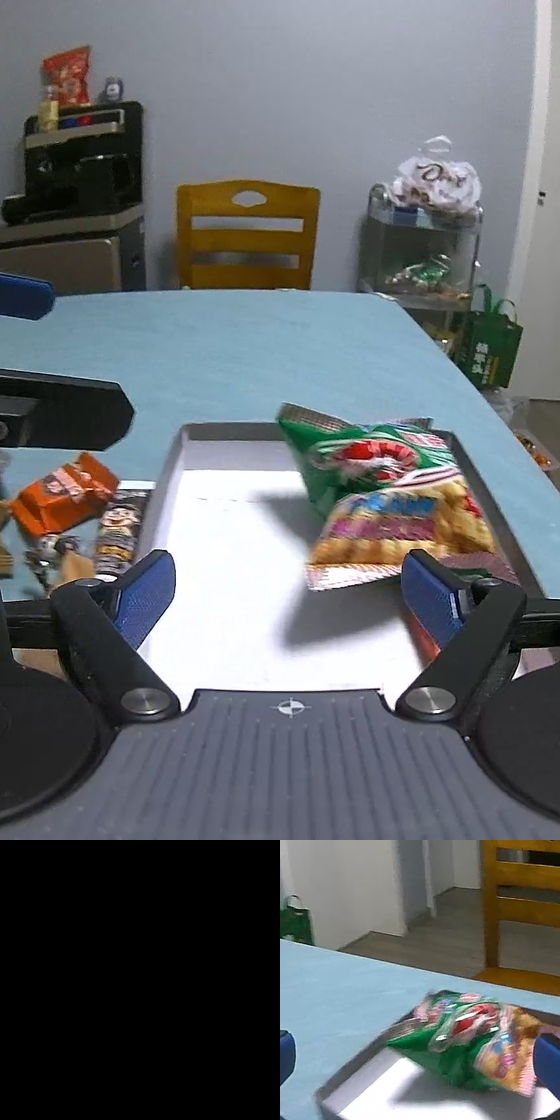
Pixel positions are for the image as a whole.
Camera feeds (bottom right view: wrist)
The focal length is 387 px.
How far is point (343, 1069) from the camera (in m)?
0.305
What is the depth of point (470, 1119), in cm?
26.9
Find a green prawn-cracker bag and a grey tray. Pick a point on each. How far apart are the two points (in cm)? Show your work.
Green prawn-cracker bag: at (464, 1046), depth ≈ 28.7 cm
Grey tray: at (352, 1095), depth ≈ 30.0 cm
Difference across the image ≈ 10.1 cm
Depth difference = 30.0 - 28.7 = 1.3 cm
Distance = √(difference across the image² + depth difference²) = √(10.1² + 1.3²) = 10.2 cm
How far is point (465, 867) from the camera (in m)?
3.356
